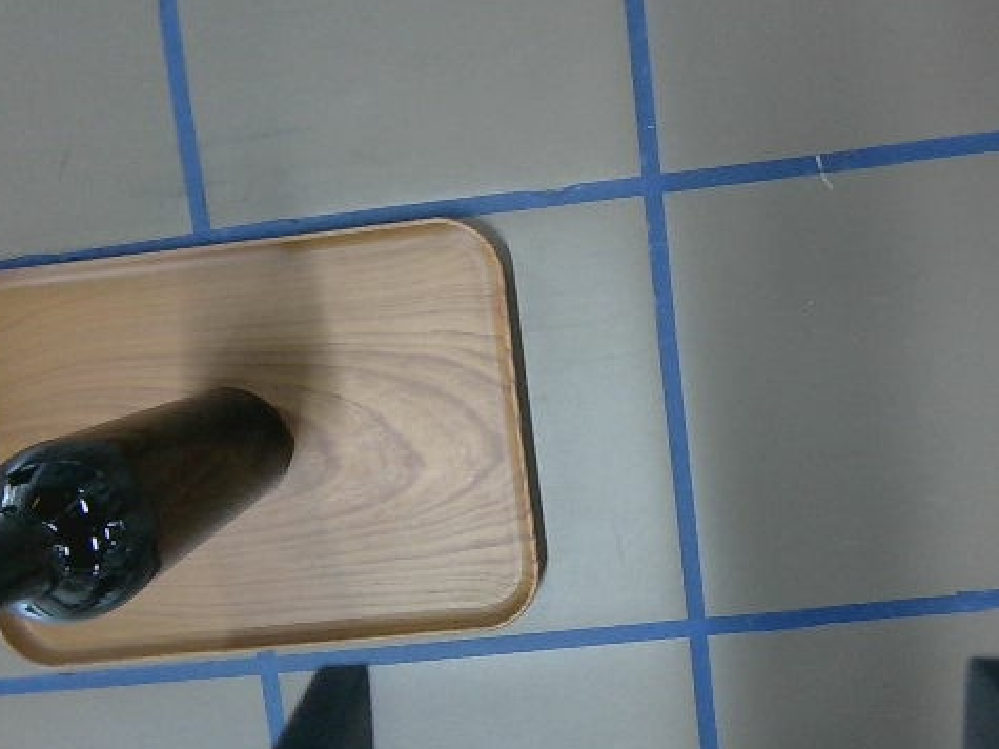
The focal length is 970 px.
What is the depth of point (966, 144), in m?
0.493
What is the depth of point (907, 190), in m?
0.498
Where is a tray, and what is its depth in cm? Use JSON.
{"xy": [413, 436], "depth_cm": 52.7}
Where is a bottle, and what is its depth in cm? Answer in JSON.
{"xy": [139, 501], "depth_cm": 38.2}
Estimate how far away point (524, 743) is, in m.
0.545
